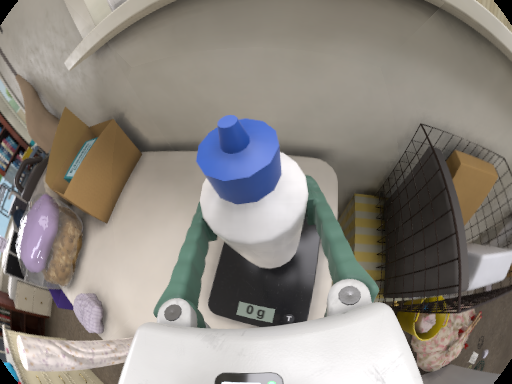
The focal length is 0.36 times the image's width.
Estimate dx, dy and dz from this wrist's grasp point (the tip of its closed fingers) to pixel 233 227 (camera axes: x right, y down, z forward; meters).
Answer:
(-0.016, 0.013, -0.067)

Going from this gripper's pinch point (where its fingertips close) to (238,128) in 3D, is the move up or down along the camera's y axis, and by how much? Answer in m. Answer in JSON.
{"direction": "up", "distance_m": 0.037}

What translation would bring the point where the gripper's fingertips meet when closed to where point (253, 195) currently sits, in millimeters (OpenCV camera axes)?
(-4, -6, -82)

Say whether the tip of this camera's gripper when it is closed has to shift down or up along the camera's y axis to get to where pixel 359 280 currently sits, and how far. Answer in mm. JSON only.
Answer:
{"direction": "down", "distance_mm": 31}

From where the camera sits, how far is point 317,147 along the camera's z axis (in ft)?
1.366

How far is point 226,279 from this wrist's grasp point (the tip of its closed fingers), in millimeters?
189

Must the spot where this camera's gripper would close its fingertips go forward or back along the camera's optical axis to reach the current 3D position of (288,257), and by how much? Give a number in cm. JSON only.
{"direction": "forward", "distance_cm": 2.2}

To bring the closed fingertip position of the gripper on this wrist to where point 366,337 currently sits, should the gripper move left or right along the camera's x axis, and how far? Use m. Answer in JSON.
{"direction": "right", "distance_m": 0.030}

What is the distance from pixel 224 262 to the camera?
0.305 meters

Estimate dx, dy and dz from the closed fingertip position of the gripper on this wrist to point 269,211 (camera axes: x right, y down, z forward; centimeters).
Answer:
(0.5, 0.3, -7.1)

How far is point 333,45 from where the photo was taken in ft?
0.669

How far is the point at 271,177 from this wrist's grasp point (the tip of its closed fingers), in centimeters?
8.6

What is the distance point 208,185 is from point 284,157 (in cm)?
5.7

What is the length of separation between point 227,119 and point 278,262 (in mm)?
162

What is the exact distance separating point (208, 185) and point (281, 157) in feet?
0.176

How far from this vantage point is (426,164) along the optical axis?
0.256 m

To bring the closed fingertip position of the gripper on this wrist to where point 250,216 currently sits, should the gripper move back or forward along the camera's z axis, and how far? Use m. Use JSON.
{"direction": "back", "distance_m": 0.071}

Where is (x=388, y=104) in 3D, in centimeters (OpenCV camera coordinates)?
(25.1, -16.6, 25.8)

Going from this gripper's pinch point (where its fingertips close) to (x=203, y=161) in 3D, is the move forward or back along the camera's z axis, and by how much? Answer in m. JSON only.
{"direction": "back", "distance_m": 0.087}

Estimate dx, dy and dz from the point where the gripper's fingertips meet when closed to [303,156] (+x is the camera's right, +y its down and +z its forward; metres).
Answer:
(0.120, -0.099, 0.280)
